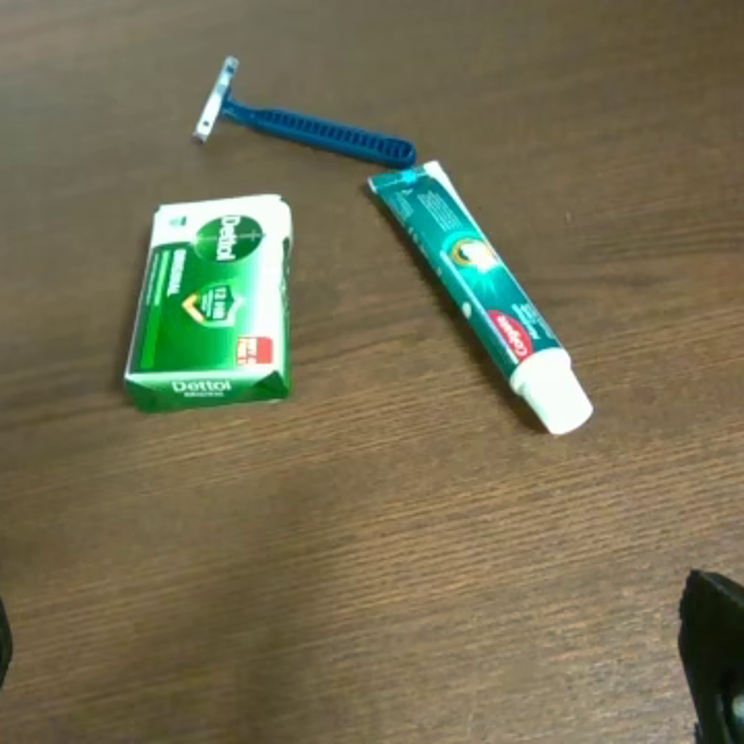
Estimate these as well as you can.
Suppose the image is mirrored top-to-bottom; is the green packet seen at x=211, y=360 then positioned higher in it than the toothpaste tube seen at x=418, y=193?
Yes.
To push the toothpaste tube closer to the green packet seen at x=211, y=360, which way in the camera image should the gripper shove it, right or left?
Left.
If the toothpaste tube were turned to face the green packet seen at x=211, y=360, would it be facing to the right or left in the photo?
Left.
